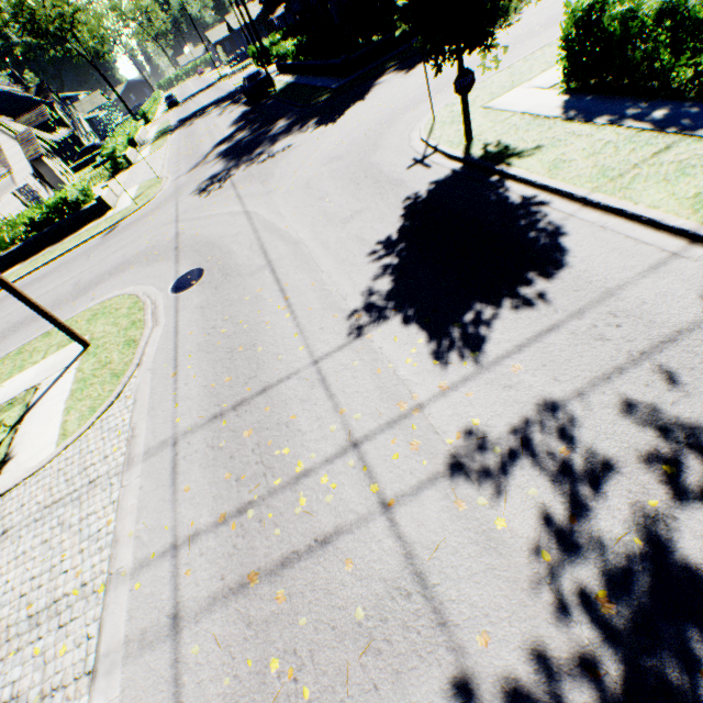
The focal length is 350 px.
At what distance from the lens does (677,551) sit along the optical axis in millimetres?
2889

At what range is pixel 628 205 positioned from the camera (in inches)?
216

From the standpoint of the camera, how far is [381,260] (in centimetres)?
716

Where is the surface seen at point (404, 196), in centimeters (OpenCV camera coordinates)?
(131, -382, 863)

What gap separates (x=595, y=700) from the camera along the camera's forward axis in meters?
2.54

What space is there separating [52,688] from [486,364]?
6.36 metres

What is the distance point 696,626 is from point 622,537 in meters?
0.65

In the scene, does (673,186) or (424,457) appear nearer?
(424,457)

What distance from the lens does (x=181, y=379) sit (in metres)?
6.99

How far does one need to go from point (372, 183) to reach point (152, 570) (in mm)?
9650

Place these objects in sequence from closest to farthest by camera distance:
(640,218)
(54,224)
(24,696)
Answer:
(24,696)
(640,218)
(54,224)

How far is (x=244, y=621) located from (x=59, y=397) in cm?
741

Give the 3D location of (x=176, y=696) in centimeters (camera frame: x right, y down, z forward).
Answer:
(-174, 344, 350)

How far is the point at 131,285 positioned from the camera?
1146cm

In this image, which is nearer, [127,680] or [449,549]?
[449,549]

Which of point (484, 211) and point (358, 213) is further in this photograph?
point (358, 213)

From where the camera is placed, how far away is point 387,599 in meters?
3.40

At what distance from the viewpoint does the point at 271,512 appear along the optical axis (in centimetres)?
442

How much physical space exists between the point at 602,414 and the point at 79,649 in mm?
6566

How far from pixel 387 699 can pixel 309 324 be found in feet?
16.9

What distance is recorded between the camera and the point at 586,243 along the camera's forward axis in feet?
17.9

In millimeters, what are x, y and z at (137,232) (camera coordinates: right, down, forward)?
(-9350, -5216, 15383)

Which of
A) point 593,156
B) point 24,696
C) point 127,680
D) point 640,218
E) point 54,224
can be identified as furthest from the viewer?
point 54,224
